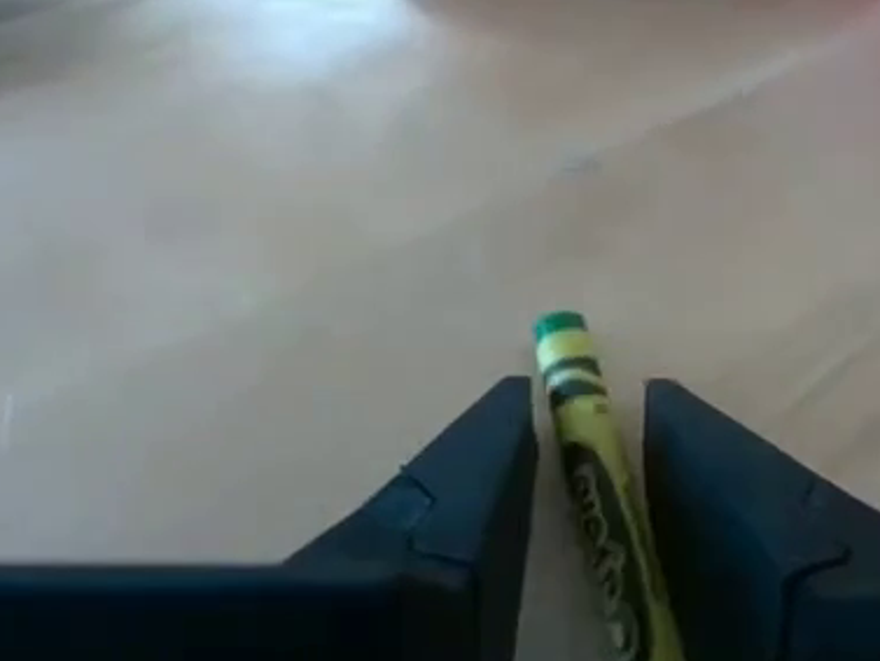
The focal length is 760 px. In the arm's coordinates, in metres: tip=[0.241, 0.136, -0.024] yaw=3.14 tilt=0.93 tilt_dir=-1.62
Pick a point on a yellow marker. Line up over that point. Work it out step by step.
Yellow marker: at (603, 496)
Going straight down, the gripper lands at: (593, 420)
Error right in the picture ≈ -0.001 m
Error up in the picture ≈ -0.016 m
Picture right, in the arm's axes = (cos(yaw), sin(yaw)) = (cos(3.14), sin(3.14)) = (-1.000, 0.002)
Picture up, in the arm's axes = (-sin(yaw), cos(yaw)) = (-0.002, -1.000)
Move = error right · picture right + error up · picture up = -0.001 · (-1.000, 0.002) + (-0.016) · (-0.002, -1.000) = (0.001, 0.016) m
New position = tip + move = (0.241, 0.136) + (0.001, 0.016) = (0.242, 0.152) m
Distance to move = √(0.001² + 0.016²) = 0.016 m
Lined up to begin with (within 0.02 m)? 0.016 < 0.02, so yes
